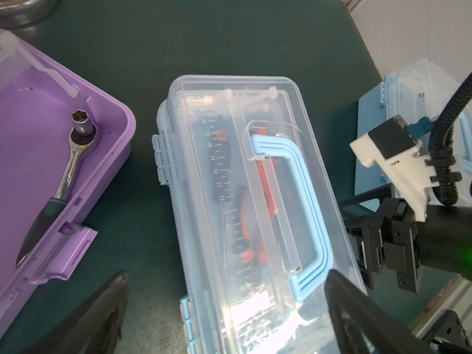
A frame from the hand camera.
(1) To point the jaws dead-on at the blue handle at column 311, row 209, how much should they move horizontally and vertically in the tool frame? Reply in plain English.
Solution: The gripper should go 0.083 m right and 0.032 m down.
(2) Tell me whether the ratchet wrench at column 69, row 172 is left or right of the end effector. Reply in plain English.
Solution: I'd say left.
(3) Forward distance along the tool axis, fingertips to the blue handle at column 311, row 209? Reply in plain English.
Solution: 0.099 m from the fingertips.
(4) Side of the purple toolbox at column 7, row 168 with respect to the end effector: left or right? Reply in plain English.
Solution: Confirmed: left.
